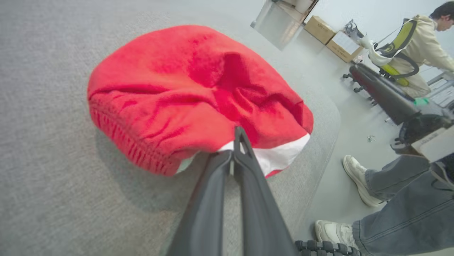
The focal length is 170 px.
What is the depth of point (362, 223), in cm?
54.9
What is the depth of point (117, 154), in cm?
13.2
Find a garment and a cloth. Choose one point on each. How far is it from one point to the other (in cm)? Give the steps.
Garment: pixel (409, 229), depth ≈ 44.7 cm
Cloth: pixel (158, 119), depth ≈ 9.7 cm
Offset in the image plane ≈ 62.6 cm
Depth offset = 44.7 - 9.7 = 35.0 cm
Straight-line distance = sqrt(offset in the image plane^2 + depth offset^2) = sqrt(62.6^2 + 35.0^2) = 71.7 cm
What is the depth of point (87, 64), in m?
0.167
